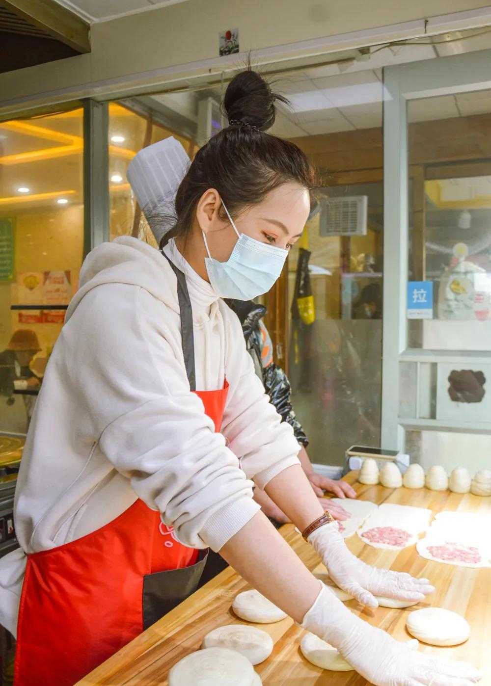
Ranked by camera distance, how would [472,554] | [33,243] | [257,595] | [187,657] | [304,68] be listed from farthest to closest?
1. [33,243]
2. [304,68]
3. [472,554]
4. [257,595]
5. [187,657]

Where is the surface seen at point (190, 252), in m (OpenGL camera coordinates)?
(-0.12, 0.20, -1.29)

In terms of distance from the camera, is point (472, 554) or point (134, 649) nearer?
point (134, 649)

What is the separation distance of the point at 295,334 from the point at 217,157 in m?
1.65

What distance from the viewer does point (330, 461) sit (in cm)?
273

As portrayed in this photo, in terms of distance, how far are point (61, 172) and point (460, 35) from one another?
6.12 ft

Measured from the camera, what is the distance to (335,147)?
2734mm

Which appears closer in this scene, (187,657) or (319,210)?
(187,657)

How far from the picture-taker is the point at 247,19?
2250 mm

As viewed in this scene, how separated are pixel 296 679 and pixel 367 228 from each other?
2015 millimetres

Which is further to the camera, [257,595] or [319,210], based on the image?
[319,210]

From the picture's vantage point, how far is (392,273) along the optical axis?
2465mm

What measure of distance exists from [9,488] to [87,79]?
1778 millimetres

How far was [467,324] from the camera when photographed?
2385mm

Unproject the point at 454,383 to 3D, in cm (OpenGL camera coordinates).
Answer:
(86, -17, -240)

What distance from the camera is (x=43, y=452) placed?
1.11 metres

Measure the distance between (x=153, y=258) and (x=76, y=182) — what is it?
6.10ft

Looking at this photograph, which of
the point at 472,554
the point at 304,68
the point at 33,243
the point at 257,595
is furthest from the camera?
the point at 33,243

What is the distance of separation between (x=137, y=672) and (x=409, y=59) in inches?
92.9

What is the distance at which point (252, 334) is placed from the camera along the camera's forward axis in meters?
2.12

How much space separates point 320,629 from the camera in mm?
982

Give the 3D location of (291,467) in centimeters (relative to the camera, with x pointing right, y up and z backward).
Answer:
(12, -31, -147)

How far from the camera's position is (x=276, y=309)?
9.58 ft
